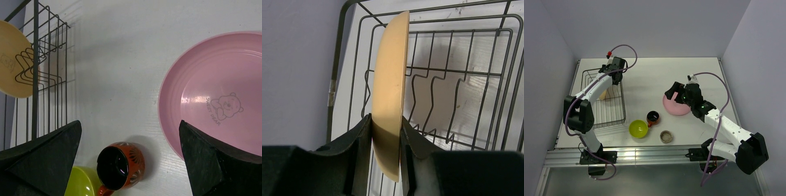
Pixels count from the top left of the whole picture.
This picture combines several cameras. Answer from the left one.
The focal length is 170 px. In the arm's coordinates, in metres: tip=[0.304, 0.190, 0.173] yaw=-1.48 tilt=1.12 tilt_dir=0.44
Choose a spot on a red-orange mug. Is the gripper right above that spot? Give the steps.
Red-orange mug: pixel (121, 165)
Spot straight below the gripper: (190, 126)
Gap right in the image ≈ -0.133 m
Gap up in the image ≈ -0.076 m
Image right, in the arm's axes = (cos(yaw), sin(yaw)) = (cos(-1.48), sin(-1.48)) = (0.091, -0.996)
Image up, in the arm's axes = (-sin(yaw), cos(yaw)) = (0.996, 0.091)
Move = gap right × image right + gap up × image up = -0.133 × (0.091, -0.996) + (-0.076) × (0.996, 0.091) = (-0.088, 0.126) m
Target = tip + move = (0.304, 0.190) + (-0.088, 0.126) = (0.216, 0.316) m
Length of the move = √((-0.088)² + 0.126²) = 0.154 m
Lined up (within 0.02 m)? 0.154 ≥ 0.02, so no
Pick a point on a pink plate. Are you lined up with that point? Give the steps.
Pink plate: pixel (219, 100)
Spot straight below the gripper: (190, 126)
Gap right in the image ≈ 0.047 m
Gap up in the image ≈ 0.038 m
Image right, in the arm's axes = (cos(yaw), sin(yaw)) = (cos(-1.48), sin(-1.48)) = (0.091, -0.996)
Image up, in the arm's axes = (-sin(yaw), cos(yaw)) = (0.996, 0.091)
Move = gap right × image right + gap up × image up = 0.047 × (0.091, -0.996) + 0.038 × (0.996, 0.091) = (0.042, -0.043) m
Target = tip + move = (0.304, 0.190) + (0.042, -0.043) = (0.346, 0.147) m
Length of the move = √(0.042² + (-0.043)²) = 0.060 m
Lined up (within 0.02 m)? 0.060 ≥ 0.02, so no
